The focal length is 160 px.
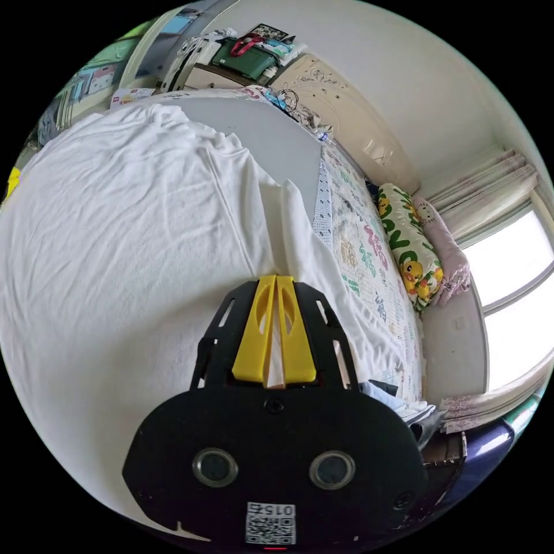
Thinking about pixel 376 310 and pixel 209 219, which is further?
pixel 376 310

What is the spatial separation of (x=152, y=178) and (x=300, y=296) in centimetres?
19.8

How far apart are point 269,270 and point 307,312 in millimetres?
103

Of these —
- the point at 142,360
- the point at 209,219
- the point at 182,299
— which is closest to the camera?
the point at 142,360

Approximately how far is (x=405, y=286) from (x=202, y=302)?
1101 millimetres

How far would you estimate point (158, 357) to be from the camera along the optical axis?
0.096m

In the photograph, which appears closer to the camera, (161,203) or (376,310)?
(161,203)

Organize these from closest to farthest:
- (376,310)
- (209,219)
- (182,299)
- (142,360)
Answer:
(142,360)
(182,299)
(209,219)
(376,310)

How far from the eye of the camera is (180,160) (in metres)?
0.155

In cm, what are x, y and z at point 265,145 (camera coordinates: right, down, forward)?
(-3.2, -34.4, 33.1)

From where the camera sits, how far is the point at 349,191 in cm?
70.6

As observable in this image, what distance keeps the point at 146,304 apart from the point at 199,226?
9.3 centimetres

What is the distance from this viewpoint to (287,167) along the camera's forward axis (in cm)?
34.5

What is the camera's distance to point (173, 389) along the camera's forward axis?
9.4cm

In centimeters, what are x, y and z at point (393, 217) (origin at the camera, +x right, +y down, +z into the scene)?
(82.4, -44.5, 94.2)

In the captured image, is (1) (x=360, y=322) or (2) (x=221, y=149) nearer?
(2) (x=221, y=149)

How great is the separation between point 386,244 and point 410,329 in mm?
499

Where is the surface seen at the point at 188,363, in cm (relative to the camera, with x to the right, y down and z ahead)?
(-7.1, 6.6, 10.9)

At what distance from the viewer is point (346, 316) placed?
28.6cm

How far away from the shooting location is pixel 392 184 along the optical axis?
3.568 ft

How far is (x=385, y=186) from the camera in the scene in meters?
1.101

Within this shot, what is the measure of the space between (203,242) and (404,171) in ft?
7.572

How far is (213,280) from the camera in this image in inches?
5.79
